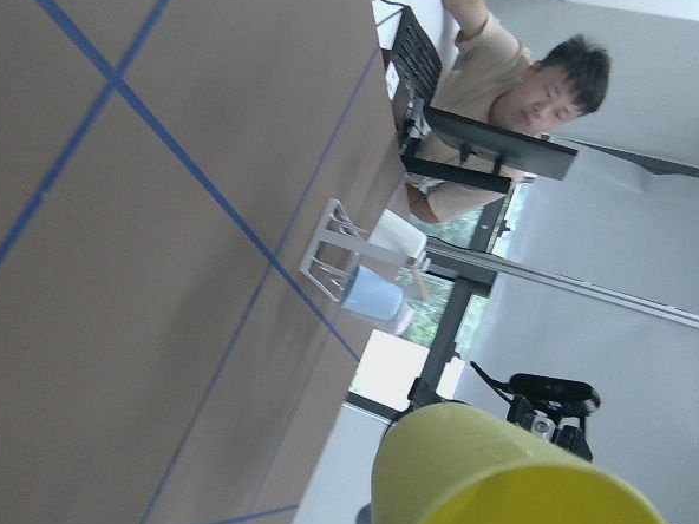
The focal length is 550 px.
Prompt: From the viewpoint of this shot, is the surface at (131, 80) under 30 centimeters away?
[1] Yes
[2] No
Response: [2]

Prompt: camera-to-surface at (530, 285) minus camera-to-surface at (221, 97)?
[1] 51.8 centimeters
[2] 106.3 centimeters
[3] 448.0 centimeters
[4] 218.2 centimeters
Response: [2]

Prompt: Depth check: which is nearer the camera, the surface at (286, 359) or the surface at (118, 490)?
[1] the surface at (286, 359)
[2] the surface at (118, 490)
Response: [2]

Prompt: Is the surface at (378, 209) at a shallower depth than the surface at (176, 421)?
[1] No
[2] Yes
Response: [1]

